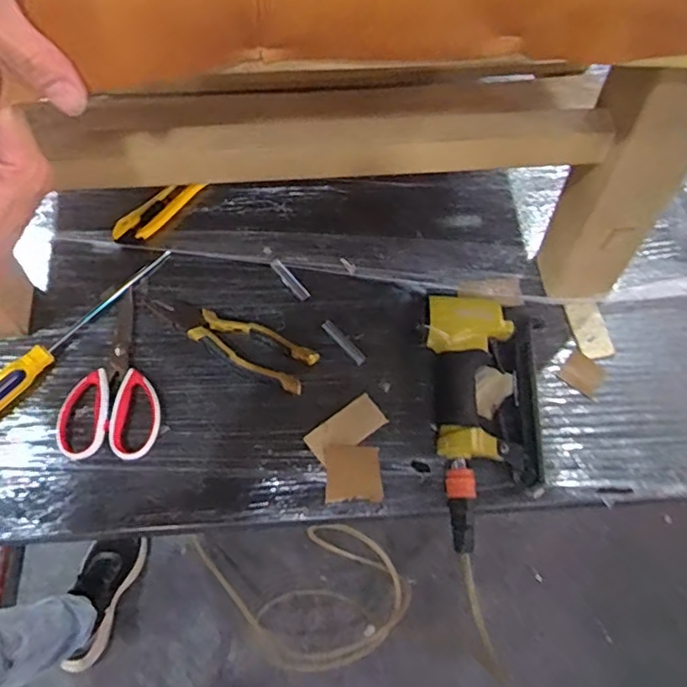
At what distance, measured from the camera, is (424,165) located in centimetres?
49.2

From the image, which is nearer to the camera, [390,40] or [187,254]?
[390,40]

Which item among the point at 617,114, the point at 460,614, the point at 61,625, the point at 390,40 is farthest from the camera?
the point at 460,614

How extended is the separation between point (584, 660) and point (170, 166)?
1118 mm

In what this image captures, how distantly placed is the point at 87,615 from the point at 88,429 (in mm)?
649

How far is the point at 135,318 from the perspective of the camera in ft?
2.149

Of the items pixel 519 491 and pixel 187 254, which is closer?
pixel 519 491

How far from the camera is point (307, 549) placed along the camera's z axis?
48.45 inches

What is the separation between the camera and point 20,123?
0.989ft

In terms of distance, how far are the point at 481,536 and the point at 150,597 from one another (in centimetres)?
70.9

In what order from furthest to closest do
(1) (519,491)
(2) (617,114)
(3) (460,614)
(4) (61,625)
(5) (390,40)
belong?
(3) (460,614) > (4) (61,625) > (1) (519,491) > (2) (617,114) > (5) (390,40)

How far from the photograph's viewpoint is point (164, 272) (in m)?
0.677

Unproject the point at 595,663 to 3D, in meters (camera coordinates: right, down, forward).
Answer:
(0.464, 0.588, 1.092)

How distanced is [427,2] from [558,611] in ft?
3.786

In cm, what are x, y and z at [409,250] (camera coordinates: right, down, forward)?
(7.8, -10.9, 69.8)

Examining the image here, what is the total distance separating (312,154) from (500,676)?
98.5cm

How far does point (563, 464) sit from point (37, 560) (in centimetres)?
111.0

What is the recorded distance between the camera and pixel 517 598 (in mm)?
1201

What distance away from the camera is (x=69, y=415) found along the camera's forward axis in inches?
23.93

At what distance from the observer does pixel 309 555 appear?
1.230m

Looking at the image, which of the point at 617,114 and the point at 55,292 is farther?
the point at 55,292

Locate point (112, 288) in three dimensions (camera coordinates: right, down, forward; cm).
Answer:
(-26.1, -6.2, 67.1)

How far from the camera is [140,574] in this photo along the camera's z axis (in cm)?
121.7
